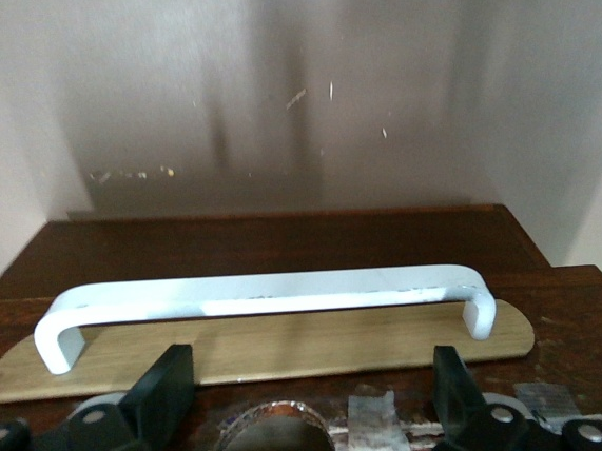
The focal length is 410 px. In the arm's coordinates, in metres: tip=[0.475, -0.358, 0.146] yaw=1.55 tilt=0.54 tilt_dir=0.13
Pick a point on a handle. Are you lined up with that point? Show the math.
Handle: pixel (265, 298)
Spot straight below the gripper: (305, 165)
Offset right in the image ≈ -0.018 m
Offset up in the image ≈ 0.027 m, ignoring height (the point only appears below the landing spot because of the viewpoint)
Image right, in the arm's axes = (cos(yaw), sin(yaw)) = (cos(1.55), sin(1.55)) = (0.021, 1.000)
Image up, in the arm's axes = (-sin(yaw), cos(yaw)) = (-1.000, 0.021)
Move = offset right * image right + offset up * image up = -0.018 * (0.021, 1.000) + 0.027 * (-1.000, 0.021) = (-0.027, -0.017) m
Goal = tip + move = (0.475, -0.358) + (-0.027, -0.017) = (0.448, -0.375) m
Length of the move = sqrt((-0.027)^2 + (-0.017)^2) = 0.032 m
Lined up (within 0.02 m)? 0.032 >= 0.02, so no
